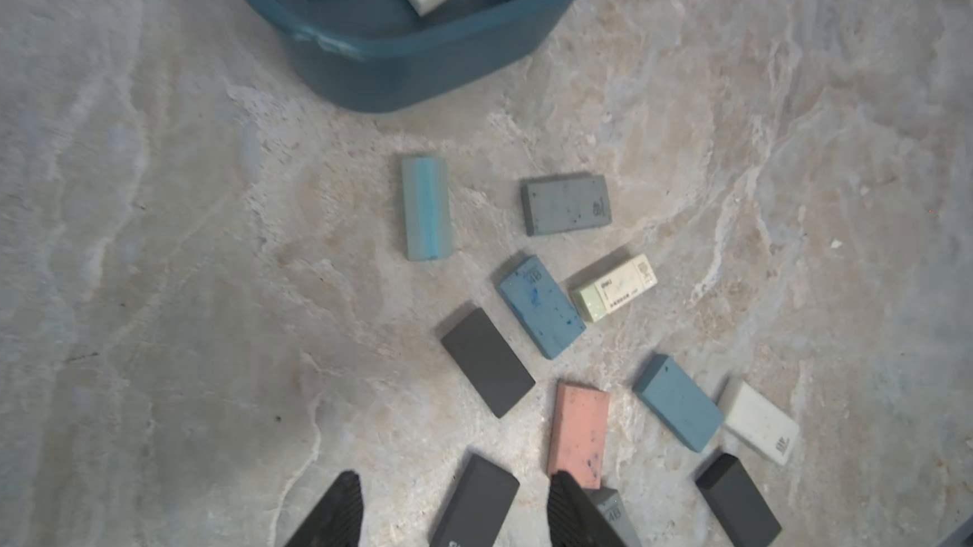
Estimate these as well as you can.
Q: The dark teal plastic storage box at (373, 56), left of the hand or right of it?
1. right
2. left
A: 2
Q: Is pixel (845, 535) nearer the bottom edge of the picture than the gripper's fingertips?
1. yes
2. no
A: 1
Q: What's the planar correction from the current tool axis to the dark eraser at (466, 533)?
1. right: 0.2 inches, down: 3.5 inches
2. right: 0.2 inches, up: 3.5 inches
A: 1
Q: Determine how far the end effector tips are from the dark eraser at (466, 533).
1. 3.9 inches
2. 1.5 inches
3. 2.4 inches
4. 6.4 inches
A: 1
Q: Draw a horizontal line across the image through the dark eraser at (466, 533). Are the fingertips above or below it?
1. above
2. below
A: 1
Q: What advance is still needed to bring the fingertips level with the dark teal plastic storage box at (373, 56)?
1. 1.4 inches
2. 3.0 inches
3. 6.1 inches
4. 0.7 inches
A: 2
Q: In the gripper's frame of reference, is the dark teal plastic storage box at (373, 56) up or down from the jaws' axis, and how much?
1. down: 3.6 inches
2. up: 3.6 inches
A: 2
